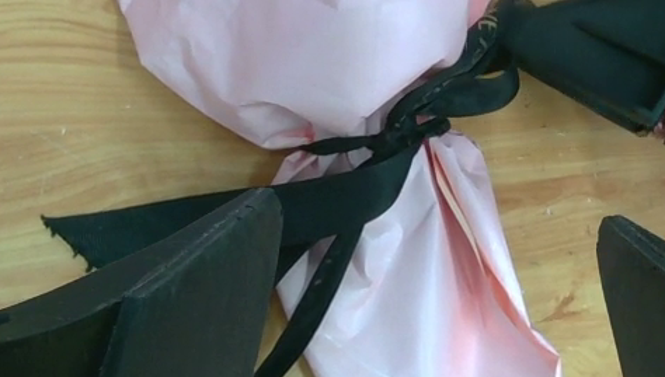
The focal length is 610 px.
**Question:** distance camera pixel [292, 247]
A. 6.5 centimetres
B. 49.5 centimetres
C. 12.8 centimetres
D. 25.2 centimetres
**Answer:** D. 25.2 centimetres

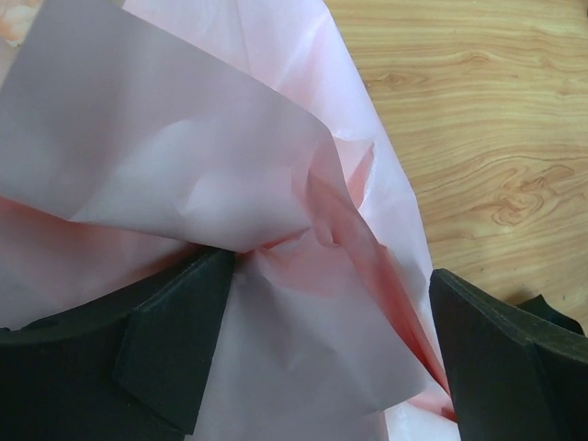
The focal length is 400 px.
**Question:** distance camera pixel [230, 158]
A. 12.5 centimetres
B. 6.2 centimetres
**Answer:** A. 12.5 centimetres

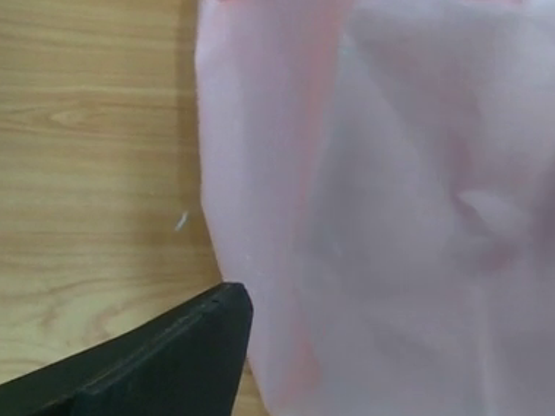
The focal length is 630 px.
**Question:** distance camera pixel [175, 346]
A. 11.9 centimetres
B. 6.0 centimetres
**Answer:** A. 11.9 centimetres

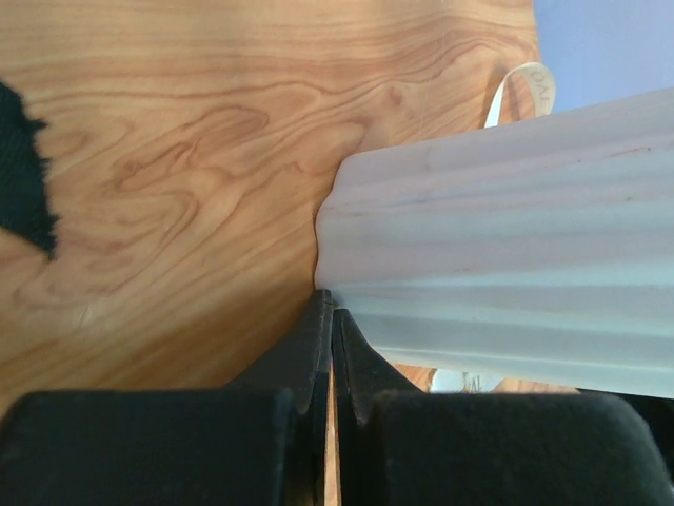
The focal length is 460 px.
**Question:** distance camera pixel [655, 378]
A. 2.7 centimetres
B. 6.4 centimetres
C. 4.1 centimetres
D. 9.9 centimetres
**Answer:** D. 9.9 centimetres

